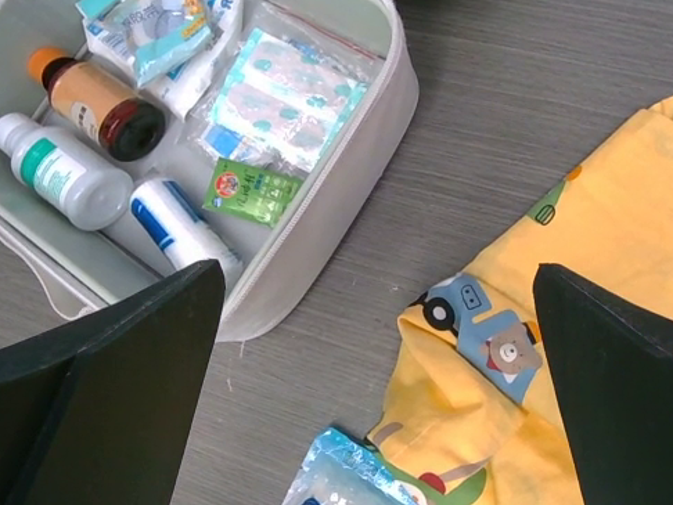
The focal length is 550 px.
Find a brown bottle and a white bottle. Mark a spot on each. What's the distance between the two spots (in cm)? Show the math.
Brown bottle: pixel (104, 107), depth: about 34.6 cm
White bottle: pixel (85, 188), depth: about 33.6 cm
Gap across the image: about 5.3 cm
Depth gap = 34.6 - 33.6 = 1.0 cm
Straight-line distance = sqrt(gap across the image^2 + depth gap^2) = sqrt(5.3^2 + 1.0^2) = 5.4 cm
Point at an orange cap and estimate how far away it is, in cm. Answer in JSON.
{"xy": [46, 54], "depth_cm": 37.4}
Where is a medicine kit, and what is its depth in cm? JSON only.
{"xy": [190, 24], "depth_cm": 36.1}
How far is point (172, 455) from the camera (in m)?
0.116
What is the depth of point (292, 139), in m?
0.352
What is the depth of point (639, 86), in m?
0.344
